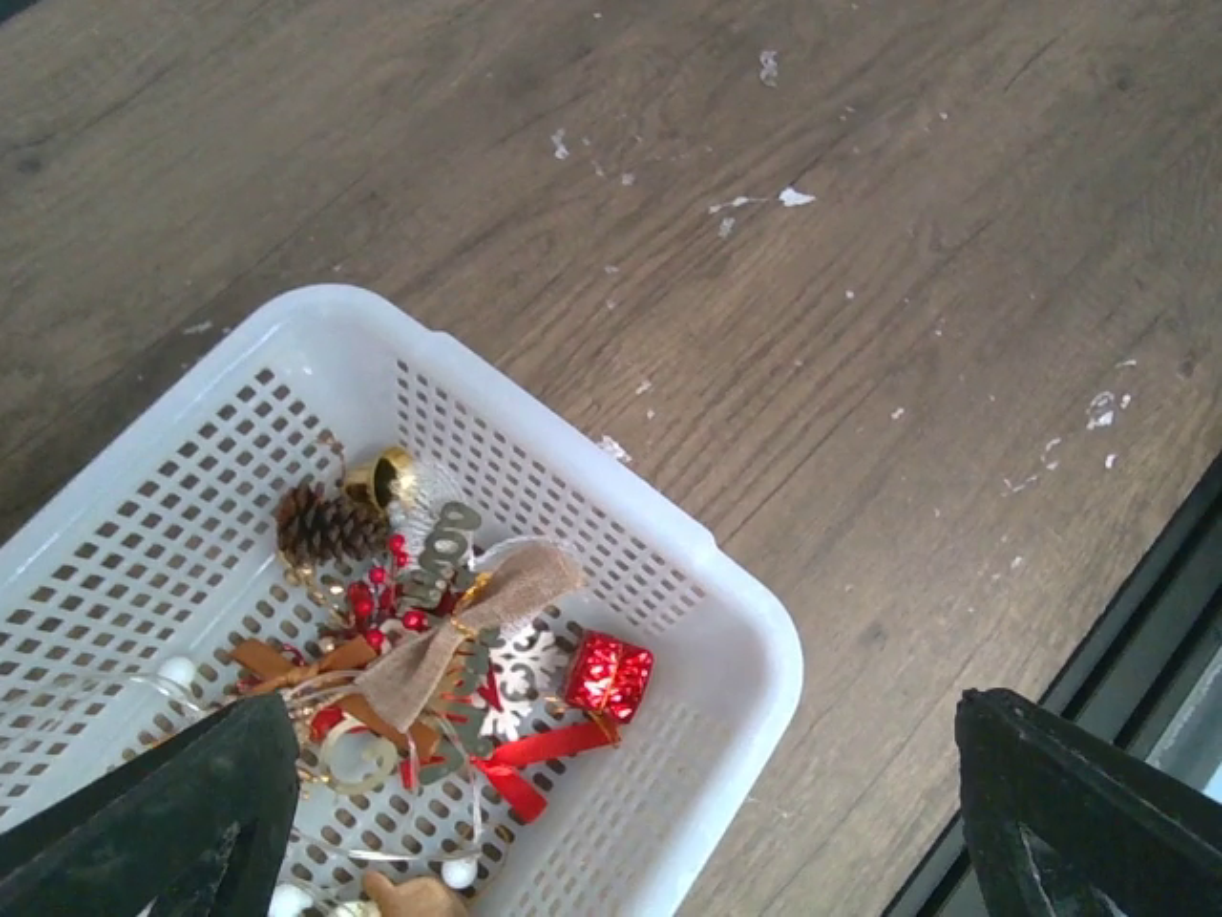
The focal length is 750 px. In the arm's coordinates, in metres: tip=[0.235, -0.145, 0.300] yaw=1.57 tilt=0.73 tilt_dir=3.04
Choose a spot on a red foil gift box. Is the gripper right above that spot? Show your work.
Red foil gift box: pixel (608, 679)
Going straight down, the gripper lands at: (576, 704)
Offset right in the picture ≈ 0.014 m
Offset up in the picture ≈ 0.011 m
Picture right, in the arm's axes = (cos(yaw), sin(yaw)) = (cos(1.57), sin(1.57)) = (0.001, 1.000)
Picture up, in the arm's axes = (-sin(yaw), cos(yaw)) = (-1.000, 0.001)
Move = offset right × picture right + offset up × picture up = 0.014 × (0.001, 1.000) + 0.011 × (-1.000, 0.001) = (-0.011, 0.014) m
Target = tip + move = (0.235, -0.145) + (-0.011, 0.014) = (0.224, -0.131) m
Length of the move = √((-0.011)² + 0.014²) = 0.018 m
Lined up (within 0.02 m)? 0.018 < 0.02, so yes
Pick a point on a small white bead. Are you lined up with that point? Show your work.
Small white bead: pixel (461, 874)
Going straight down, the gripper lands at: (576, 704)
Offset right in the picture ≈ -0.051 m
Offset up in the picture ≈ -0.072 m
Picture right, in the arm's axes = (cos(yaw), sin(yaw)) = (cos(1.57), sin(1.57)) = (0.001, 1.000)
Picture up, in the arm's axes = (-sin(yaw), cos(yaw)) = (-1.000, 0.001)
Move = offset right × picture right + offset up × picture up = -0.051 × (0.001, 1.000) + (-0.072) × (-1.000, 0.001) = (0.072, -0.051) m
Target = tip + move = (0.235, -0.145) + (0.072, -0.051) = (0.307, -0.196) m
Length of the move = √(0.072² + (-0.051)²) = 0.088 m
Lined up (within 0.02 m)? 0.088 ≥ 0.02, so no
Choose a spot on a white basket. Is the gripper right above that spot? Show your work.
White basket: pixel (146, 564)
Going straight down, the gripper lands at: (576, 704)
Offset right in the picture ≈ -0.182 m
Offset up in the picture ≈ 0.057 m
Picture right, in the arm's axes = (cos(yaw), sin(yaw)) = (cos(1.57), sin(1.57)) = (0.001, 1.000)
Picture up, in the arm's axes = (-sin(yaw), cos(yaw)) = (-1.000, 0.001)
Move = offset right × picture right + offset up × picture up = -0.182 × (0.001, 1.000) + 0.057 × (-1.000, 0.001) = (-0.057, -0.182) m
Target = tip + move = (0.235, -0.145) + (-0.057, -0.182) = (0.178, -0.327) m
Length of the move = √((-0.057)² + (-0.182)²) = 0.191 m
Lined up (within 0.02 m)? 0.191 ≥ 0.02, so no
